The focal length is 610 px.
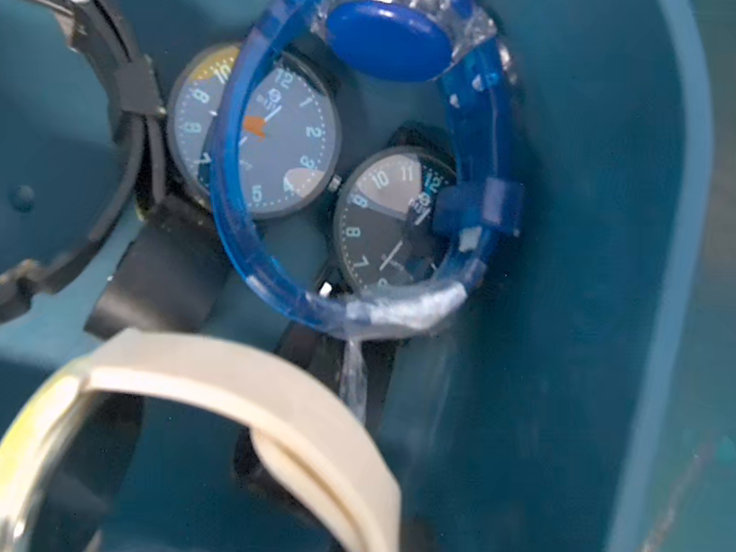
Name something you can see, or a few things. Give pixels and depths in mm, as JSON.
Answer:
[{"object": "storage box", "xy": [689, 177], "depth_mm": 110}]

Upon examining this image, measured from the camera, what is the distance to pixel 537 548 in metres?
0.123

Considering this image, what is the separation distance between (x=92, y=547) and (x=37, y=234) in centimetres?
7.1

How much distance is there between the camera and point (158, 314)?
0.408ft

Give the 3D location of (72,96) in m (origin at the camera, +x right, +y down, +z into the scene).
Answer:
(-0.069, -0.039, 0.138)

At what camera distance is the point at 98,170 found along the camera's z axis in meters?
0.140

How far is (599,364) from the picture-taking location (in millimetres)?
120

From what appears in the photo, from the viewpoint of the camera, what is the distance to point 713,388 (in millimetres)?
192

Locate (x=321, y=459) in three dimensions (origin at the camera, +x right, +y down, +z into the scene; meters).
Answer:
(-0.006, 0.021, 0.078)

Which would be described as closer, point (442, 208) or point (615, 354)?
point (615, 354)

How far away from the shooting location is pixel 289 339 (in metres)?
0.143

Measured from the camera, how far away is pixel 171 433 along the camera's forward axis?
0.487ft

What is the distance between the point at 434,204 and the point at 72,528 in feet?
0.309

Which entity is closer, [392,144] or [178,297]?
[178,297]

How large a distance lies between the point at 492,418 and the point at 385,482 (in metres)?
0.071

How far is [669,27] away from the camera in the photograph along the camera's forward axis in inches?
4.32

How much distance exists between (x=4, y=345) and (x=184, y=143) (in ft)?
0.201
